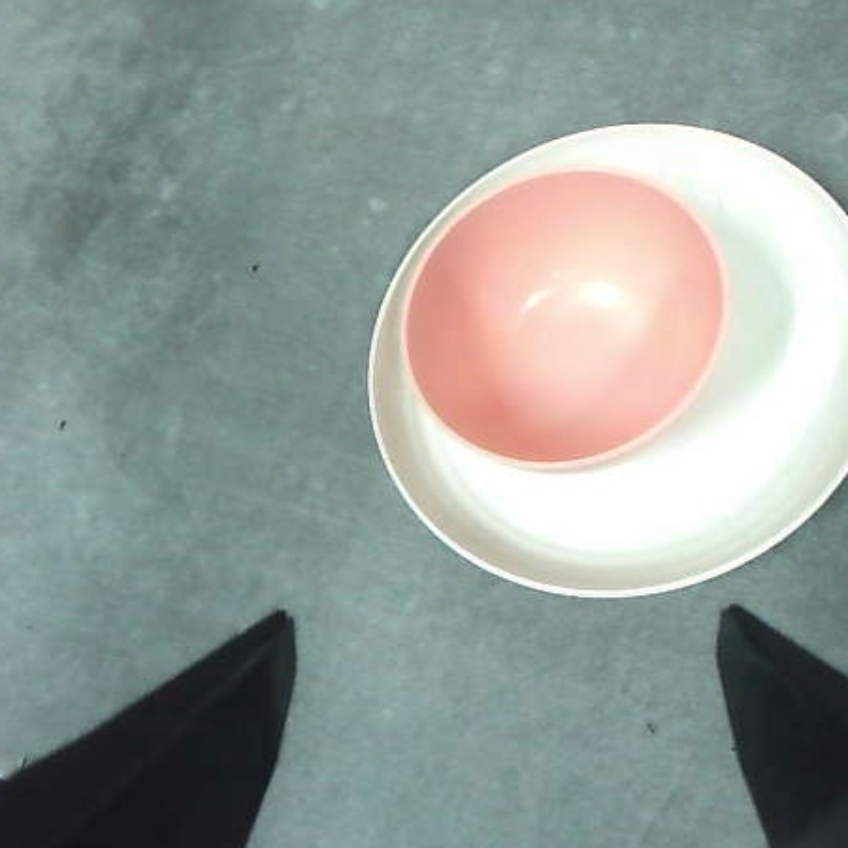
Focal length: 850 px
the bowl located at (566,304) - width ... 11.7 cm
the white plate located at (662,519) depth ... 32.2 cm
